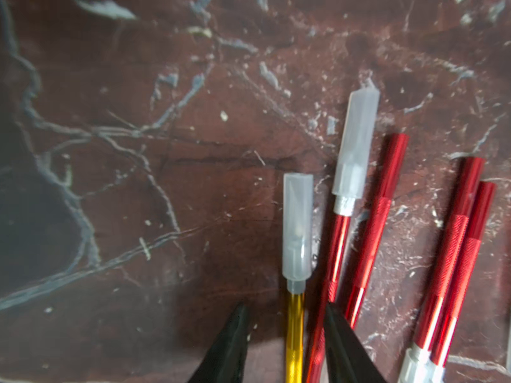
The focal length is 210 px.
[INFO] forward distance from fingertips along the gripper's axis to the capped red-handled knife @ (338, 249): 0.011 m.
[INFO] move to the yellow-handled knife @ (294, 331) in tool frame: 0.005 m right / 0.009 m down / 0.003 m back.
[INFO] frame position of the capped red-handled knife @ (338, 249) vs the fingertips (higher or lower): Higher.
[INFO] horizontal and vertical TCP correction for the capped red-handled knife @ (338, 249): 0.024 m right / 0.024 m up.
